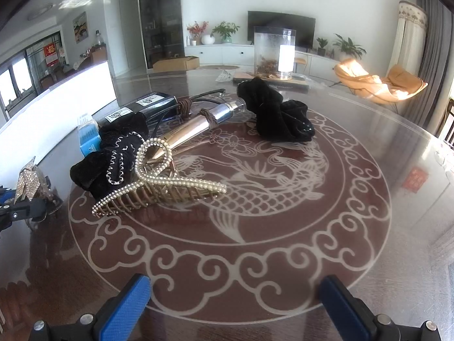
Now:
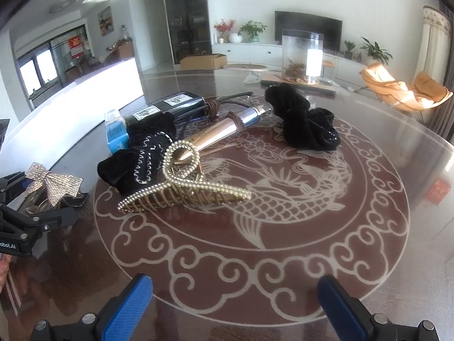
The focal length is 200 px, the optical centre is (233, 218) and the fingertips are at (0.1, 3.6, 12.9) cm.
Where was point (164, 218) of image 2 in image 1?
[139, 219]
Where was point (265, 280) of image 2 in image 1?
[248, 275]
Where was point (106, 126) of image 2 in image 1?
[78, 130]
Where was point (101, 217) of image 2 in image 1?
[76, 223]
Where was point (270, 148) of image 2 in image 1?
[244, 143]
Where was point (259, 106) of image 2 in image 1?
[232, 102]
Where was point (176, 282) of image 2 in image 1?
[155, 284]
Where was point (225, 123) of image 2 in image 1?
[198, 120]
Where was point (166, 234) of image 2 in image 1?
[142, 235]
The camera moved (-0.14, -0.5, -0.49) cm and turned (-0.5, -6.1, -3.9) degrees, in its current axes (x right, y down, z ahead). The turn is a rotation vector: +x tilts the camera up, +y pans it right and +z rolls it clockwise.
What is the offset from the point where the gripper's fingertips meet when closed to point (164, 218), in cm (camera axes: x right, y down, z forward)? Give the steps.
In image 1: (139, 219)
Lens distortion: small
Corrected for the turn = (139, 219) rotated by (0.5, 6.1, 3.9) degrees = (164, 212)
Disparity in y = 212 - 218 = -6 px, too small to triangulate
Estimated depth: about 15.5 cm
Right of the camera: about -5.6 cm
Down from the camera: about 0.0 cm
Offset = (right, down, depth) - fingertips = (-5.6, 0.0, 15.5) - (0.1, 3.6, 12.9) = (-5.7, -3.6, 2.6) cm
Between the fingers? no
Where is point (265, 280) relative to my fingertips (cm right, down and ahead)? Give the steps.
In image 1: (248, 275)
Lens distortion: small
Corrected for the turn = (248, 275) rotated by (0.5, 6.1, 3.9) degrees = (266, 275)
Disparity in y = 275 - 280 = -5 px, too small to triangulate
Estimated depth: about 12.2 cm
Right of the camera: about 2.0 cm
Down from the camera: about 4.0 cm
Offset = (right, down, depth) - fingertips = (2.0, 4.0, 12.2) - (0.1, 3.6, 12.9) = (1.9, 0.4, -0.7) cm
Between the fingers? yes
